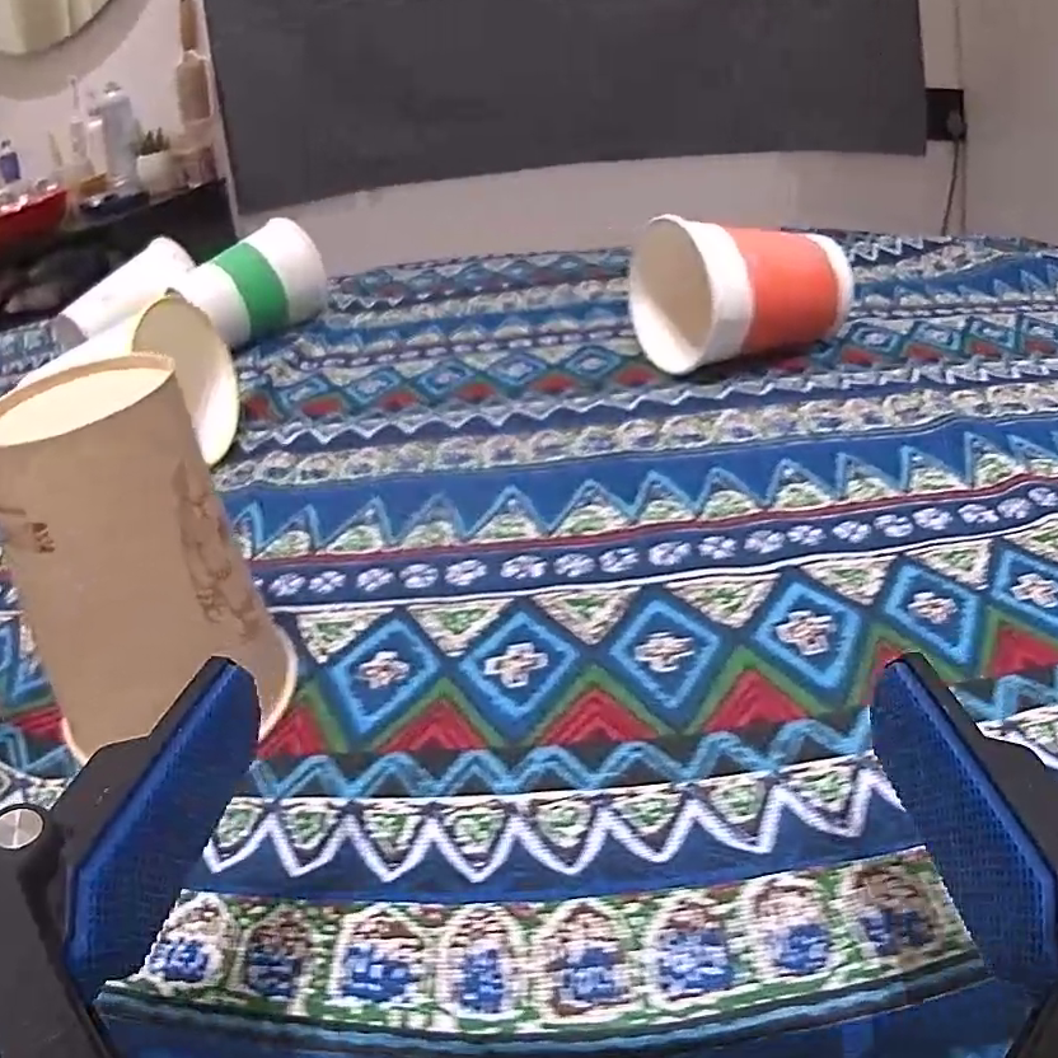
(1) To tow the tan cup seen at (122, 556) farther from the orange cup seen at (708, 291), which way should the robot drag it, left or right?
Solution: Left
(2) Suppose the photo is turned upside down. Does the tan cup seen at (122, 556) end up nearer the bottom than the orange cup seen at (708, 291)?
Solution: No
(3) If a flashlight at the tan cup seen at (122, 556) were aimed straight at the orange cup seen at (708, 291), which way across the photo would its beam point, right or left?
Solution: Right
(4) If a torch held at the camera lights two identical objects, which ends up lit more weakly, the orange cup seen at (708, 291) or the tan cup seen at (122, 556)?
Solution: The orange cup
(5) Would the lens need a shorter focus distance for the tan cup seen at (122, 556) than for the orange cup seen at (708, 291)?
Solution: Yes
